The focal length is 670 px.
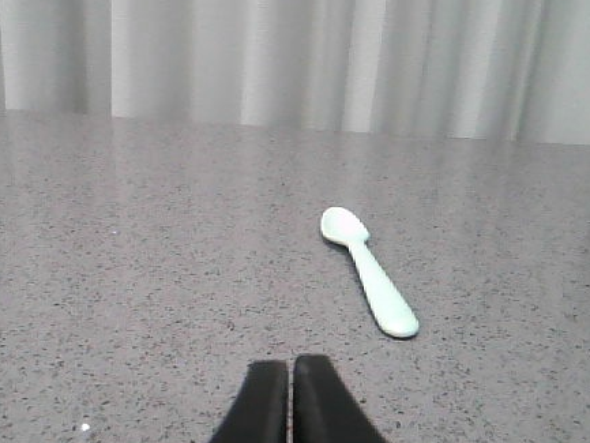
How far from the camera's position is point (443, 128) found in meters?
0.790

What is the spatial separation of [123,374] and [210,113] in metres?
0.516

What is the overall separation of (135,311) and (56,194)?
0.633 ft

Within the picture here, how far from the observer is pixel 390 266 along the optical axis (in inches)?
17.26

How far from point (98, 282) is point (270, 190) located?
0.200m

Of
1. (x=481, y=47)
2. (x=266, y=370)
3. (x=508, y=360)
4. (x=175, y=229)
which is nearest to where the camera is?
(x=266, y=370)

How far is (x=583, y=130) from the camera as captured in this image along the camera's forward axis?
78.1 cm

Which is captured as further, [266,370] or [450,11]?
[450,11]

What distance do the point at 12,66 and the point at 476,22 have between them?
1.633 feet

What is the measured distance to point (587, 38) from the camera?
747 millimetres

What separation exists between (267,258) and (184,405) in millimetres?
157

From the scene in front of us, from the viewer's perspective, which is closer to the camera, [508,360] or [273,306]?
[508,360]

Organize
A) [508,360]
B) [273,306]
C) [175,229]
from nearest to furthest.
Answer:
1. [508,360]
2. [273,306]
3. [175,229]

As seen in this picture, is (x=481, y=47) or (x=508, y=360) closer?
(x=508, y=360)

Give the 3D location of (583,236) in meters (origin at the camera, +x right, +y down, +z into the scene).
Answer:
(0.217, 0.011, 0.513)

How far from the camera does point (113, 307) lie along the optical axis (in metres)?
0.364

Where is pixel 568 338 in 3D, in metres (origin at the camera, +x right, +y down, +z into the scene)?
(0.148, 0.064, 0.370)

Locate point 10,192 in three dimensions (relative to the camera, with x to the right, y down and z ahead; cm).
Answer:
(-21.5, -2.2, 51.2)

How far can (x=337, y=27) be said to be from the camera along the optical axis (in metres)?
0.753

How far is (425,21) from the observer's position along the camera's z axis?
0.758 m

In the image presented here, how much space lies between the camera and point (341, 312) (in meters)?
0.377

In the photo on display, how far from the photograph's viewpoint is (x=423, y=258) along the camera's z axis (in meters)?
0.454

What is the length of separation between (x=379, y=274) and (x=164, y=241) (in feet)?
0.476
